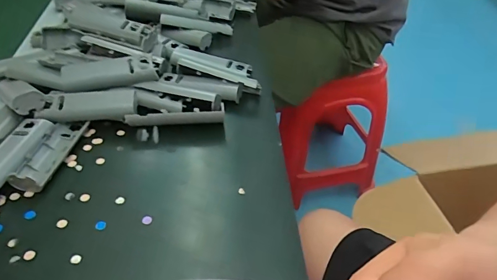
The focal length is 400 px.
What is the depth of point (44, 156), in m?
0.385
